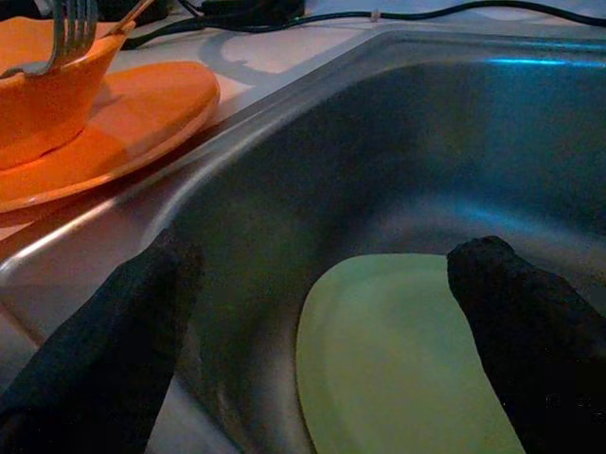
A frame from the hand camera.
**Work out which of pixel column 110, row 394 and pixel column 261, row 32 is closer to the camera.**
Pixel column 110, row 394

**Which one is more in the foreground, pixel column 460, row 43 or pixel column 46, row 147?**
Pixel column 46, row 147

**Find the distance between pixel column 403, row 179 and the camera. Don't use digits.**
Fifteen inches

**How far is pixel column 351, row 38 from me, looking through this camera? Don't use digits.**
Sixteen inches

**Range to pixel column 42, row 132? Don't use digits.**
Nine inches

